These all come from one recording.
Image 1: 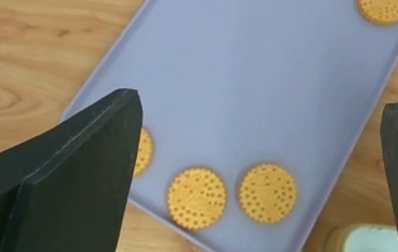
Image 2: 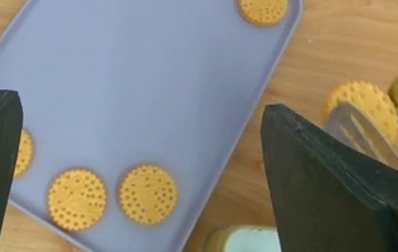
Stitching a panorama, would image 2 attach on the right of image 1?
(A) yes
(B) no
(A)
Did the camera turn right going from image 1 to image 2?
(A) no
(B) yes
(B)
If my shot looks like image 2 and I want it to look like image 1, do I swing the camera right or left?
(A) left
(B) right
(A)
